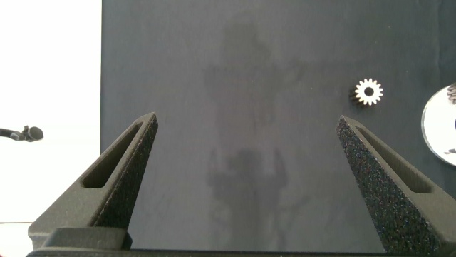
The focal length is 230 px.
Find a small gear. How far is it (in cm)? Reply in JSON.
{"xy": [369, 89], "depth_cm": 36.9}
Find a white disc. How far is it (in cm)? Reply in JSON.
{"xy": [439, 113], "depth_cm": 36.6}
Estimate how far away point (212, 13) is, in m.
0.421
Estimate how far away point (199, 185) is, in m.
0.405
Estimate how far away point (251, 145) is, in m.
0.400
